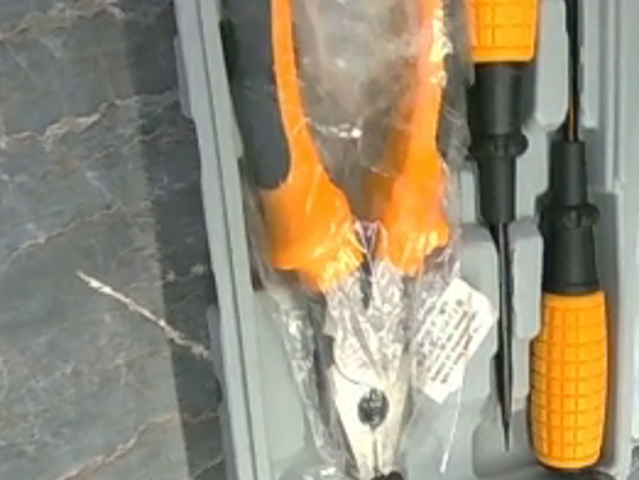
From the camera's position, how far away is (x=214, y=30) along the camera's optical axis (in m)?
0.23

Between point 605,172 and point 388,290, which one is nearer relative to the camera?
point 388,290

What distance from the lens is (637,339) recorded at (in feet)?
0.91

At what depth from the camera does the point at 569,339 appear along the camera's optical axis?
26.6 centimetres

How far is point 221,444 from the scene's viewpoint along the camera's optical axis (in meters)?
0.26

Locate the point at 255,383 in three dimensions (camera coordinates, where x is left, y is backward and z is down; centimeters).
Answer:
(1.6, -25.3, 3.7)

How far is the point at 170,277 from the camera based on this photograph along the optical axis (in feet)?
0.80

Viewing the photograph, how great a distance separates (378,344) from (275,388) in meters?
0.03

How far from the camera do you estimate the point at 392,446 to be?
253mm

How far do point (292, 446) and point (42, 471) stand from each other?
62 mm

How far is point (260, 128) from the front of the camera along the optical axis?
22.7 centimetres

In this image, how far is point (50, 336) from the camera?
23.7 cm

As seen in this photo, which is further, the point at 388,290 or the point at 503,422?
the point at 503,422

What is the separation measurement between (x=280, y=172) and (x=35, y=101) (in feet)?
0.18

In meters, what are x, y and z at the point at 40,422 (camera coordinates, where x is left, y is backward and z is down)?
(0.065, -0.239, 0.044)

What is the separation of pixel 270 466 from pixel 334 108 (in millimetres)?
97

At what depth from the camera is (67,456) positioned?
0.794 ft

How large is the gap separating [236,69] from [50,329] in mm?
74

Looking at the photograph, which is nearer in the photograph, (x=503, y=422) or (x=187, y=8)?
(x=187, y=8)

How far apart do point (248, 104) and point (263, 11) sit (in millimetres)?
20

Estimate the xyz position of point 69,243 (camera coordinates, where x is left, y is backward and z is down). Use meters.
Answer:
(0.056, -0.236, 0.002)
